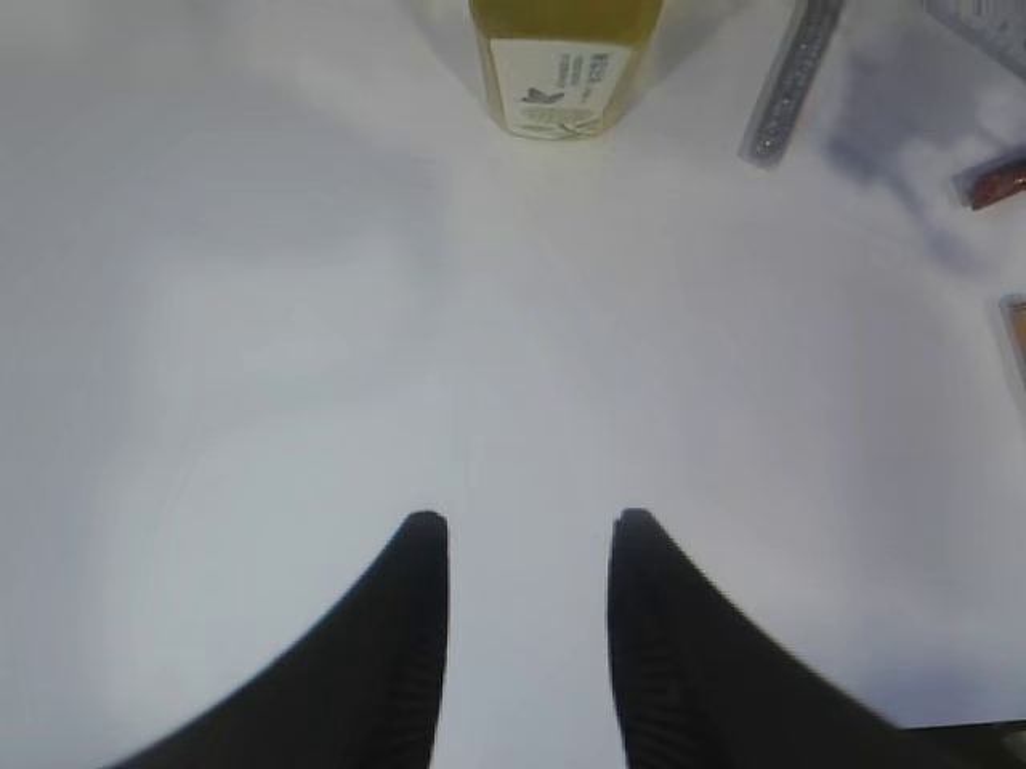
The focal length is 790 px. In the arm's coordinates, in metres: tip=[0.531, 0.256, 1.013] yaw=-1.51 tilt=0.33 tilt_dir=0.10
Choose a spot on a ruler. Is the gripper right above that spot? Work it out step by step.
Ruler: at (792, 76)
Spot straight below the gripper: (528, 406)
Offset right in the picture ≈ 0.116 m
Offset up in the picture ≈ 0.149 m
Picture right, in the arm's axes = (cos(yaw), sin(yaw)) = (cos(-1.51), sin(-1.51)) = (0.061, -0.998)
Picture up, in the arm's axes = (-sin(yaw), cos(yaw)) = (0.998, 0.061)
Move = offset right × picture right + offset up × picture up = 0.116 × (0.061, -0.998) + 0.149 × (0.998, 0.061) = (0.156, -0.107) m
Goal = tip + move = (0.531, 0.256) + (0.156, -0.107) = (0.687, 0.149) m
Length of the move = √(0.156² + (-0.107)²) = 0.189 m
Lined up (within 0.02 m)? 0.189 ≥ 0.02, so no
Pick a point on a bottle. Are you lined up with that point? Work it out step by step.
Bottle: at (561, 60)
Spot straight below the gripper: (528, 406)
Offset right in the picture ≈ 0.010 m
Offset up in the picture ≈ 0.122 m
Picture right, in the arm's axes = (cos(yaw), sin(yaw)) = (cos(-1.51), sin(-1.51)) = (0.061, -0.998)
Picture up, in the arm's axes = (-sin(yaw), cos(yaw)) = (0.998, 0.061)
Move = offset right × picture right + offset up × picture up = 0.010 × (0.061, -0.998) + 0.122 × (0.998, 0.061) = (0.122, -0.003) m
Goal = tip + move = (0.531, 0.256) + (0.122, -0.003) = (0.653, 0.253) m
Length of the move = √(0.122² + (-0.003)²) = 0.122 m
Lined up (within 0.02 m)? 0.122 ≥ 0.02, so no
